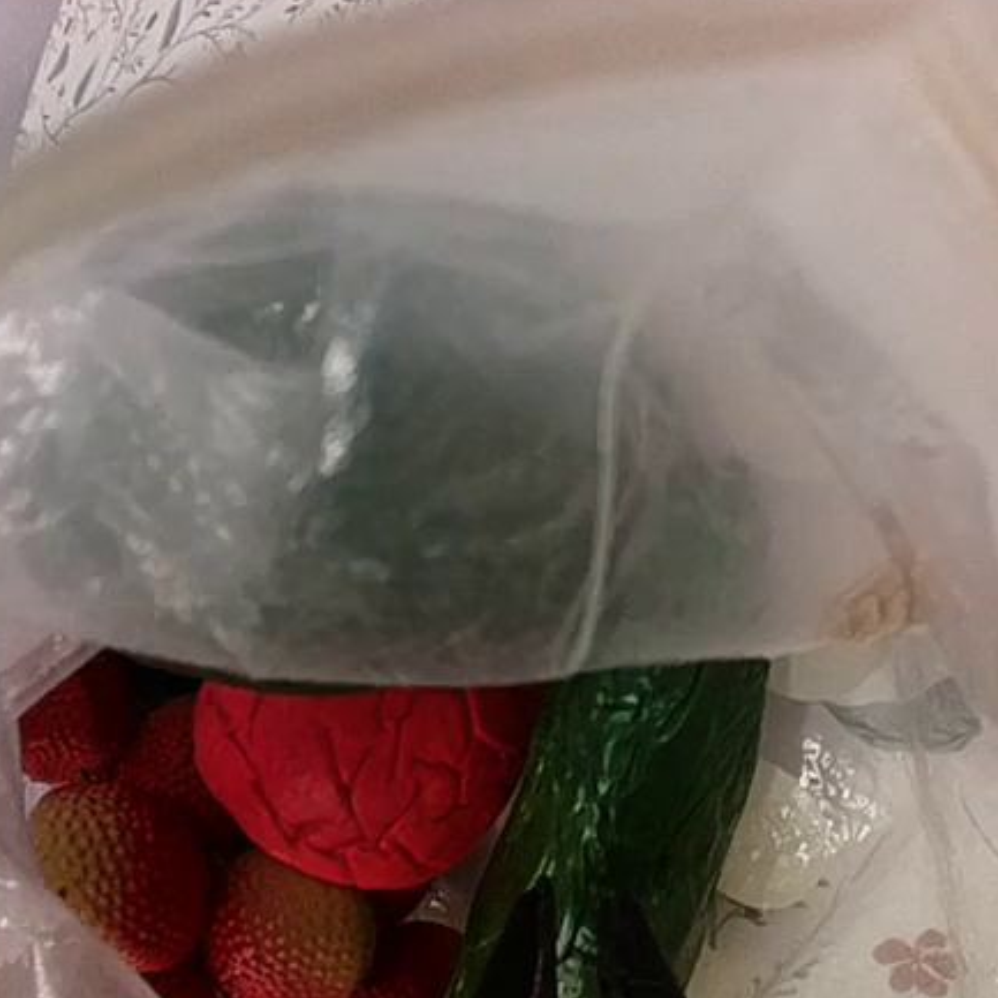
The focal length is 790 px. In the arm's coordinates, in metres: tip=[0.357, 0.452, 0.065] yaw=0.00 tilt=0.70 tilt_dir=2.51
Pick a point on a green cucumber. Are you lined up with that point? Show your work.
Green cucumber: pixel (630, 800)
Where the gripper would land if it went straight down: (647, 860)
Error right in the picture ≈ -0.002 m
Error up in the picture ≈ 0.011 m
Picture right, in the arm's axes = (cos(yaw), sin(yaw)) = (cos(0.00), sin(0.00)) = (1.000, 0.000)
Picture up, in the arm's axes = (-sin(yaw), cos(yaw)) = (0.000, 1.000)
Move = error right × picture right + error up × picture up = -0.002 × (1.000, 0.000) + 0.011 × (0.000, 1.000) = (-0.002, 0.011) m
Target = tip + move = (0.357, 0.452) + (-0.002, 0.011) = (0.355, 0.463) m
Length of the move = √((-0.002)² + 0.011²) = 0.011 m
Lined up (within 0.02 m)? 0.011 < 0.02, so yes
